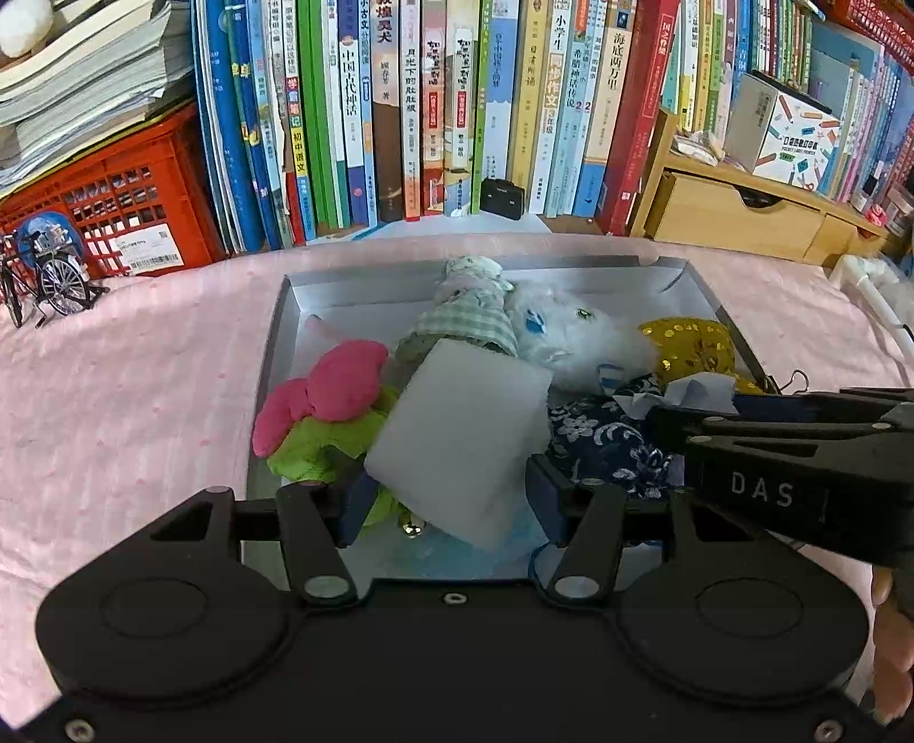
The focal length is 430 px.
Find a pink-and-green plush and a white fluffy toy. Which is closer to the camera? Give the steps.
Pink-and-green plush: pixel (320, 416), depth ≈ 15.8 cm
White fluffy toy: pixel (571, 336), depth ≈ 20.7 cm
Compare the depths: 15.8 < 20.7
Closer: pink-and-green plush
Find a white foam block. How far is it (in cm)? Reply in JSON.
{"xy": [458, 441], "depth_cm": 13.6}
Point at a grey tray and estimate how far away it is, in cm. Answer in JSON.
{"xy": [343, 292], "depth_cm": 27.4}
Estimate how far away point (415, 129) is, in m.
0.30
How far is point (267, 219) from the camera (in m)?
0.31
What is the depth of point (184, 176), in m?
0.24
